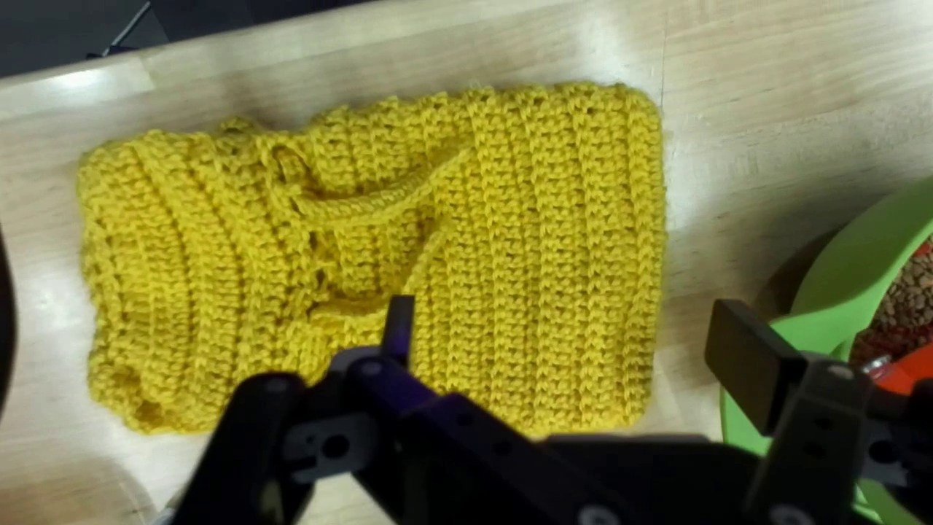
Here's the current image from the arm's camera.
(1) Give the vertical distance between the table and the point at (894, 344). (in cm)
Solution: roughly 1.8 cm
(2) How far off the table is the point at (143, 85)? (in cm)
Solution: roughly 0.0 cm
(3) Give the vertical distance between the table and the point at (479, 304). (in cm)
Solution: roughly 2.0 cm
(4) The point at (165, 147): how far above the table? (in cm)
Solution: roughly 3.3 cm
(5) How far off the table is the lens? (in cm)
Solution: roughly 27.6 cm
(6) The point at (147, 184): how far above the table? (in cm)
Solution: roughly 2.8 cm
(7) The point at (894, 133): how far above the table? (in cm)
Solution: roughly 0.0 cm
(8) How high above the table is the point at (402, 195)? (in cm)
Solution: roughly 2.8 cm
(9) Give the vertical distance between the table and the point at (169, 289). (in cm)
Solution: roughly 1.8 cm
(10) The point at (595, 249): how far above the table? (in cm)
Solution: roughly 2.3 cm
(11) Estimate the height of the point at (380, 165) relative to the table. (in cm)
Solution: roughly 2.3 cm
